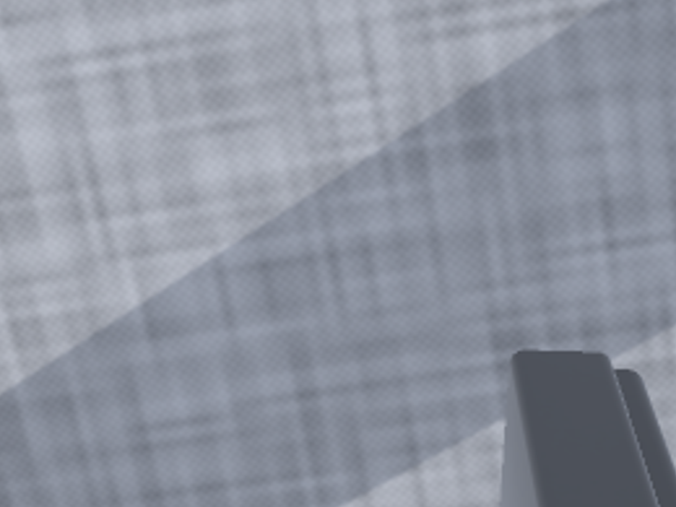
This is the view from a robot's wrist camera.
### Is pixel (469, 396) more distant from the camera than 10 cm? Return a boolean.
true

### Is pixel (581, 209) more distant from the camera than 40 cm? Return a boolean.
false

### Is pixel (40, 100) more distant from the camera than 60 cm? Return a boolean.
false

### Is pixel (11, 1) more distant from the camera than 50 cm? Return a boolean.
false

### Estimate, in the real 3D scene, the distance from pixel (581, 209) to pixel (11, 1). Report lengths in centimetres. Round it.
10 cm

